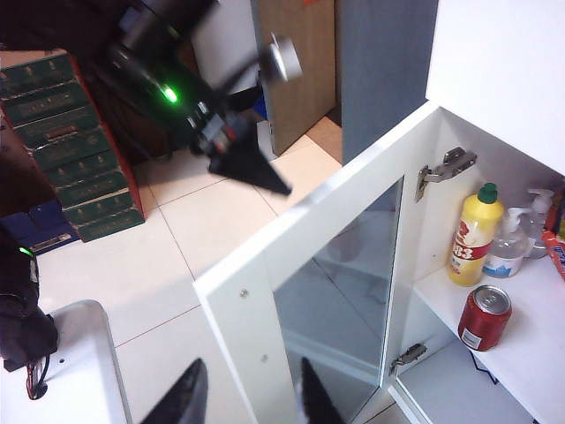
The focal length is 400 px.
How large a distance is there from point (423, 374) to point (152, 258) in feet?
3.582

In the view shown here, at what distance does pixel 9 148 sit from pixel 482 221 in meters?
1.733

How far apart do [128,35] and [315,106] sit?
75.43 inches

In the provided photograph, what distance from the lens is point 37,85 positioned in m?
1.293

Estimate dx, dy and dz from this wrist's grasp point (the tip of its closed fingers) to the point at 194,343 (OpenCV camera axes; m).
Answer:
(-0.297, 0.399, 1.231)

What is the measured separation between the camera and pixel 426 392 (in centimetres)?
103.7

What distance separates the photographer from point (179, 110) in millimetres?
339

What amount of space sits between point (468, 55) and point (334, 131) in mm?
1775

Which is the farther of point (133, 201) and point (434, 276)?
point (133, 201)

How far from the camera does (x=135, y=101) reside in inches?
13.61

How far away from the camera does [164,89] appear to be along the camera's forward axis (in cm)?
33.5

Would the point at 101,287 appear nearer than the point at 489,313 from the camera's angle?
No

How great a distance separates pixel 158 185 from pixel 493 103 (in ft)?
5.788

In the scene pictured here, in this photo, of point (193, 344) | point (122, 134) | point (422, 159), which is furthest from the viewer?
point (122, 134)

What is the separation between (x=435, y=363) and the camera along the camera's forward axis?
1.083 m

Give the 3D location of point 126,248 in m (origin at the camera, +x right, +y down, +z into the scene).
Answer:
(-0.672, 0.158, 1.682)

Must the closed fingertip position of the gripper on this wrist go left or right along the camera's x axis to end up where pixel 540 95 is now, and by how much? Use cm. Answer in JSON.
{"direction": "right", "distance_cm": 25.4}

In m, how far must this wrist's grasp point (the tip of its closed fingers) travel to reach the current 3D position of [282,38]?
0.305

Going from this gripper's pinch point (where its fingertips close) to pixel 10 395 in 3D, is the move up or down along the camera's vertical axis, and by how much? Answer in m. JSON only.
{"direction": "down", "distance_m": 0.170}

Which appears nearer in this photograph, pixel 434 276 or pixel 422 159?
pixel 422 159

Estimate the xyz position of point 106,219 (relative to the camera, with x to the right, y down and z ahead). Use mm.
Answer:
(-763, 37, 1696)

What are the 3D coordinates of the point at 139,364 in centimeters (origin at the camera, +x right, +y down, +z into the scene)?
(-47.2, 49.1, 129.0)

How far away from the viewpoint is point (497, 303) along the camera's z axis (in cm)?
62.7

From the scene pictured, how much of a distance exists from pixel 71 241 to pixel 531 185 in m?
1.728

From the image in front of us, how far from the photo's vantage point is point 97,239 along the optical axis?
1.737 metres

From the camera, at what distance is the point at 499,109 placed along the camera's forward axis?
44.1 centimetres

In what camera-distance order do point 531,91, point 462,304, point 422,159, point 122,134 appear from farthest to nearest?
point 122,134
point 462,304
point 422,159
point 531,91
